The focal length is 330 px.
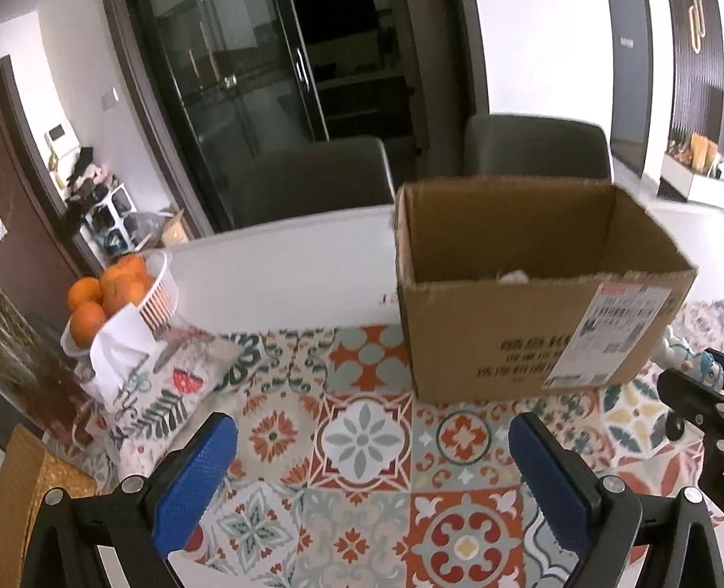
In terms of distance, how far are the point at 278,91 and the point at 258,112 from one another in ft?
0.479

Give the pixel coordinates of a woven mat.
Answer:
(27, 505)

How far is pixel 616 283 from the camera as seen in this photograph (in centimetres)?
16.7

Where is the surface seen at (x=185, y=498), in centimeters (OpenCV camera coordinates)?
(-4.9, 5.4, 6.8)

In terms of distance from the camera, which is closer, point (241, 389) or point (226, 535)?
point (226, 535)

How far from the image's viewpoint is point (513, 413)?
267 millimetres

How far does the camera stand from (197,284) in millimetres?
546

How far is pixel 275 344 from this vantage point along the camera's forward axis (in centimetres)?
39.6

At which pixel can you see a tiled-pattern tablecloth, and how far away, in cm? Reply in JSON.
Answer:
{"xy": [360, 467], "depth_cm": 26.2}

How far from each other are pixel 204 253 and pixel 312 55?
2889 mm

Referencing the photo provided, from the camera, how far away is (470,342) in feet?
0.727

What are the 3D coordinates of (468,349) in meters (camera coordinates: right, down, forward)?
(0.077, 0.039, 0.227)

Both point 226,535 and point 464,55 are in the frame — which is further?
point 464,55

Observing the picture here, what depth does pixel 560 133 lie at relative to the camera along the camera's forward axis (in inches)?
23.82

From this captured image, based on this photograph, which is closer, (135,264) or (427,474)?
(427,474)

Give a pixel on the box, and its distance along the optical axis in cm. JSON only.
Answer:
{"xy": [526, 300], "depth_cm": 18.8}

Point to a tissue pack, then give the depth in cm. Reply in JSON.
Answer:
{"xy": [124, 354], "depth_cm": 29.0}

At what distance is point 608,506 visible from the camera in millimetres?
49

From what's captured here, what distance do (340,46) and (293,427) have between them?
10.691ft

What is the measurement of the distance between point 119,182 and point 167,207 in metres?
0.361

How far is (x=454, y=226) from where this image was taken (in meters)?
0.319
